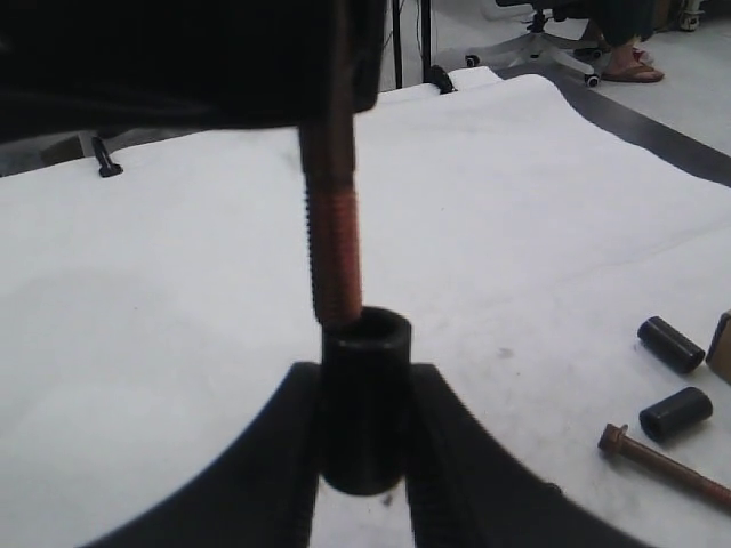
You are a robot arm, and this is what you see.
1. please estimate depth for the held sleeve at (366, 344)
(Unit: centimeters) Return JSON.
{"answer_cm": 10.3}
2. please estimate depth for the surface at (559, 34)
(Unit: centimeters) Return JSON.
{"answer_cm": 275.2}
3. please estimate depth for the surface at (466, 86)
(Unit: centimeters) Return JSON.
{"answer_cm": 69.8}
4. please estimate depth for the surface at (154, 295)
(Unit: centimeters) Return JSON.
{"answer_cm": 42.7}
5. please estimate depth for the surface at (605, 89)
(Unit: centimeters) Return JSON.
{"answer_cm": 247.0}
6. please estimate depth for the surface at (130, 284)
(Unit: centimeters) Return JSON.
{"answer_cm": 44.0}
